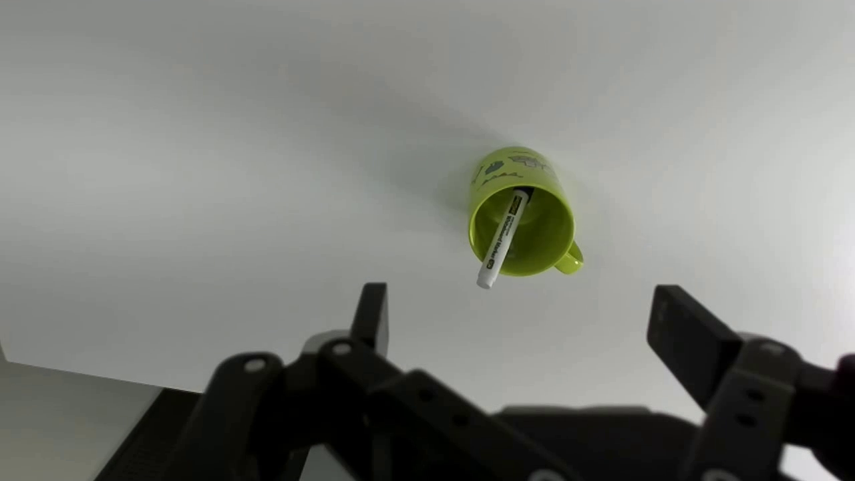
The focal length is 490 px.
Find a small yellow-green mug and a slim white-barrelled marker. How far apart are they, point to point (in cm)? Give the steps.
Small yellow-green mug: pixel (515, 168), depth ≈ 40.2 cm
Slim white-barrelled marker: pixel (494, 259), depth ≈ 39.7 cm
Gap across the image ≈ 7.7 cm
Depth gap = 40.2 - 39.7 = 0.5 cm
Straight-line distance = √(gap across the image² + depth gap²) = √(7.7² + 0.5²) = 7.7 cm
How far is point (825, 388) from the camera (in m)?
0.111
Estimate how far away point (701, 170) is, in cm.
45.4
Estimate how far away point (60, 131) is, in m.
0.484
